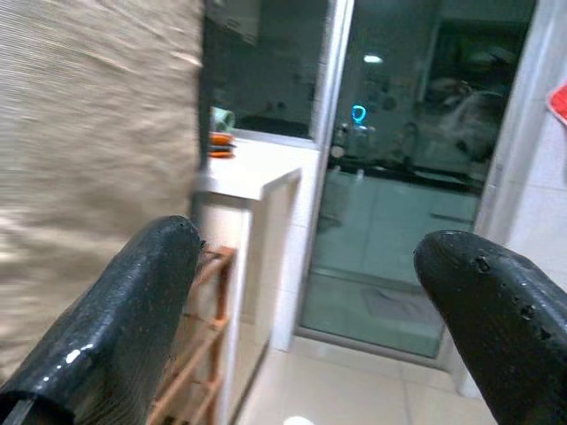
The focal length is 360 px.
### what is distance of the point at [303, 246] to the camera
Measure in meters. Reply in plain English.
Relative to the camera, the point at [303, 246] sits at a depth of 1.207 m.

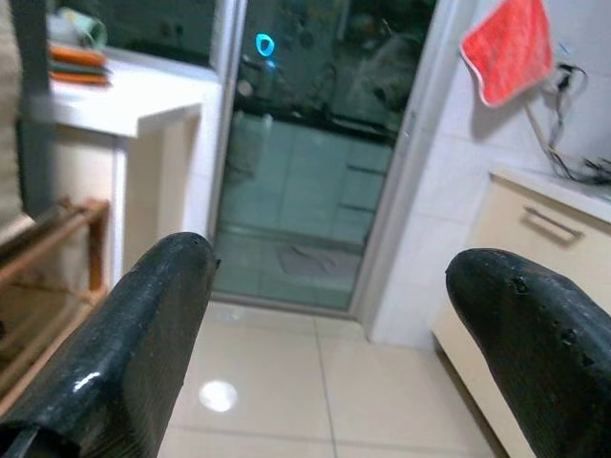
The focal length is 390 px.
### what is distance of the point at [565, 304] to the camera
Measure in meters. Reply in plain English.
Relative to the camera, the point at [565, 304] sits at a depth of 0.067 m.

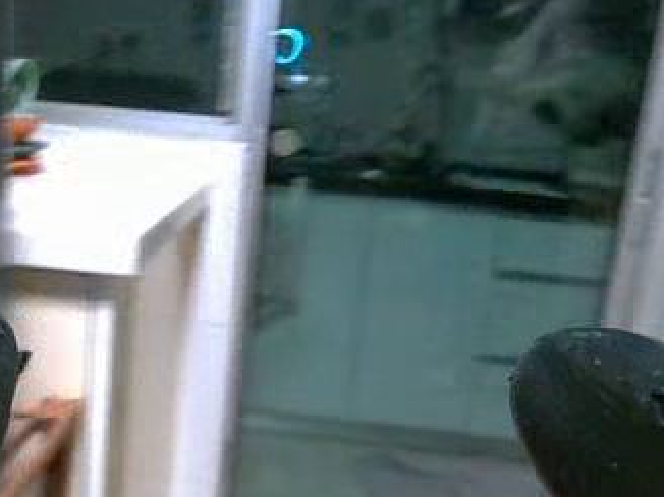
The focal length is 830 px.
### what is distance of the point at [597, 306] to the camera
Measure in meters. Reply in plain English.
Relative to the camera, the point at [597, 306] sits at a depth of 1.271 m.

